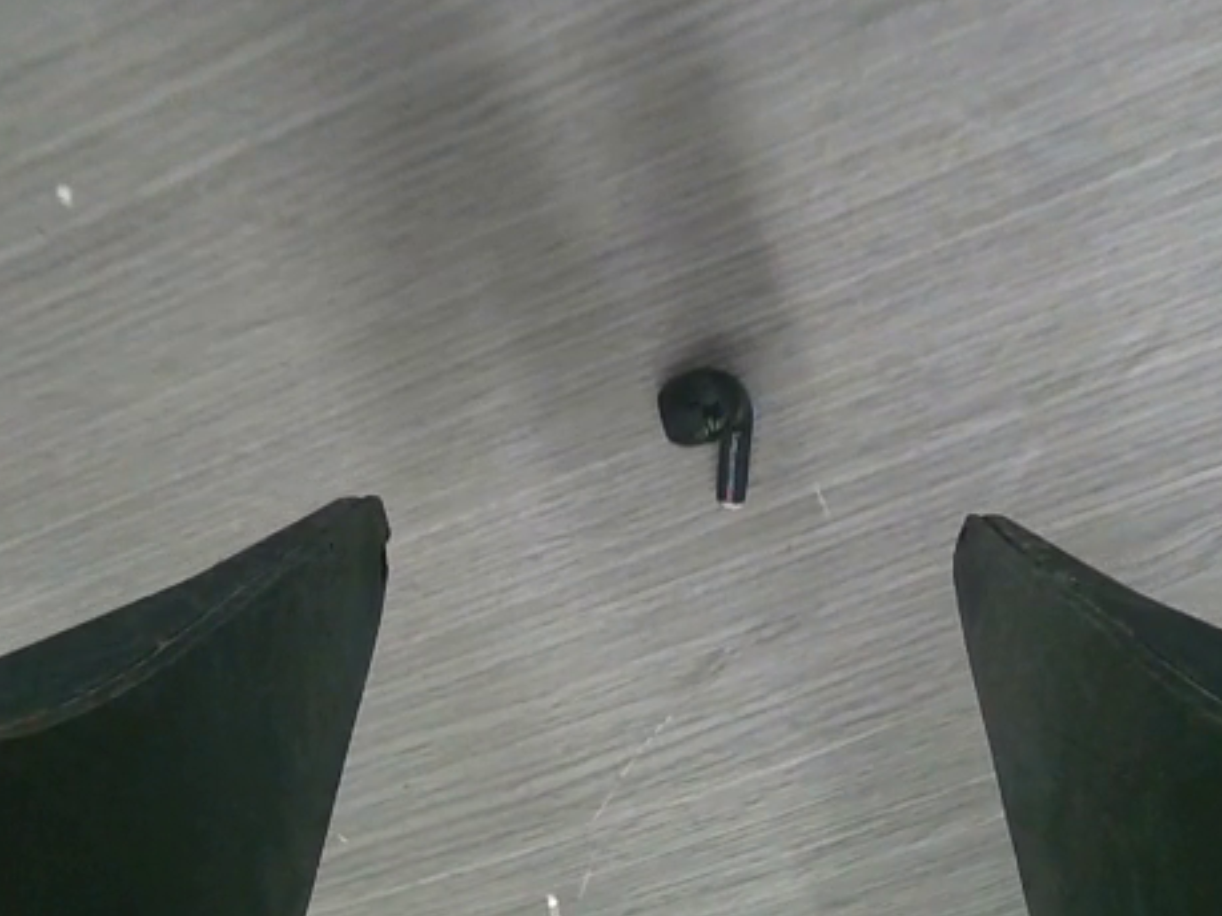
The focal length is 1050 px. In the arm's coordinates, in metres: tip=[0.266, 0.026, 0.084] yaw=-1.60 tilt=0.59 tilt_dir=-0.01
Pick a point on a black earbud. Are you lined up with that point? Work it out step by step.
Black earbud: at (701, 403)
Where the gripper would land: (674, 424)
Error right in the image ≈ 0.006 m
Error up in the image ≈ 0.004 m
Image right, in the arm's axes = (cos(yaw), sin(yaw)) = (cos(-1.60), sin(-1.60)) = (-0.029, -1.000)
Image up, in the arm's axes = (-sin(yaw), cos(yaw)) = (1.000, -0.029)
Move = error right · image right + error up · image up = 0.006 · (-0.029, -1.000) + 0.004 · (1.000, -0.029) = (0.004, -0.006) m
Target = tip + move = (0.266, 0.026) + (0.004, -0.006) = (0.270, 0.020) m
Distance to move = √(0.004² + (-0.006)²) = 0.007 m
Lined up (within 0.02 m)? 0.007 < 0.02, so yes
